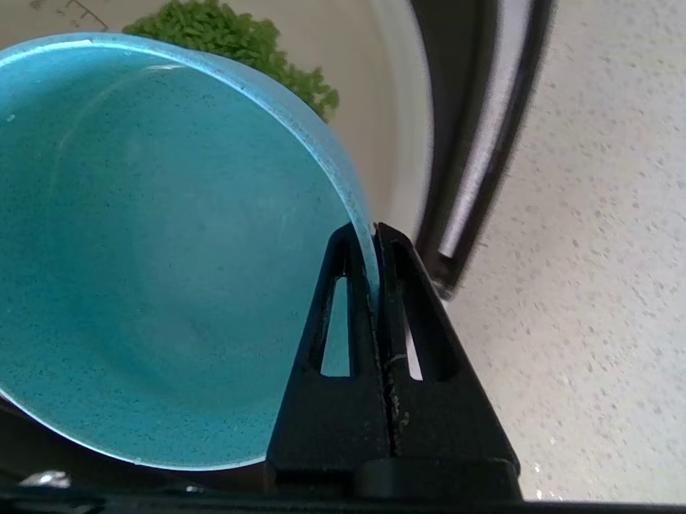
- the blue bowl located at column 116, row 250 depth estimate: 15 cm
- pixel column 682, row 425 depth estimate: 33 cm
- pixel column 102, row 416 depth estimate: 13 cm
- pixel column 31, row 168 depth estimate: 13 cm
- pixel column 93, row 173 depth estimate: 14 cm
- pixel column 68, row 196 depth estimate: 14 cm
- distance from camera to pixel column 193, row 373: 15 cm
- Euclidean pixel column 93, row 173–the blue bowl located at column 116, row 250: 3 cm
